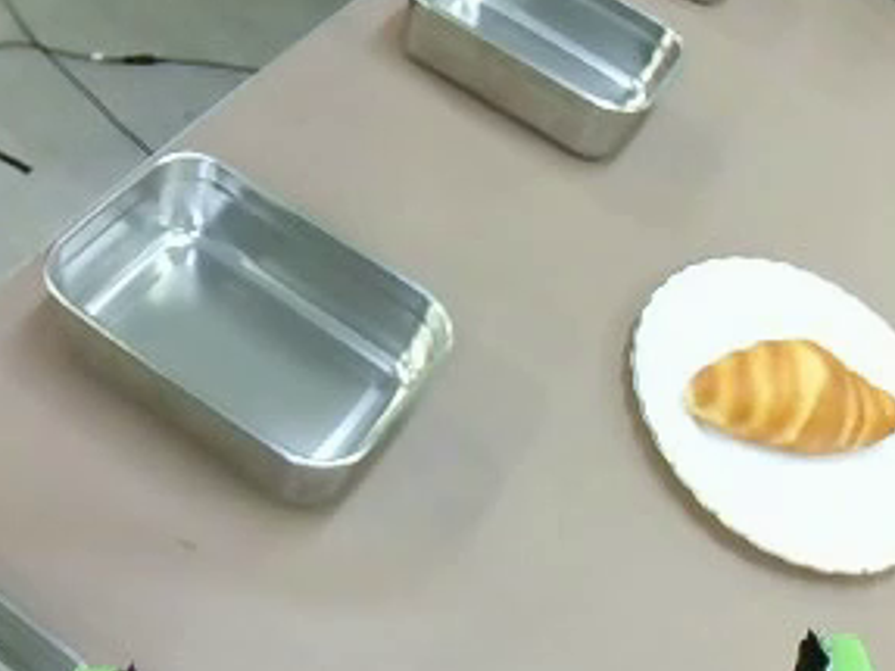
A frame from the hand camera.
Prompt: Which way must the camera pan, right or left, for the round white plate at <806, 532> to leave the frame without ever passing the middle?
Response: Left

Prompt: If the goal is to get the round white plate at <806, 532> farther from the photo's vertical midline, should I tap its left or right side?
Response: Left

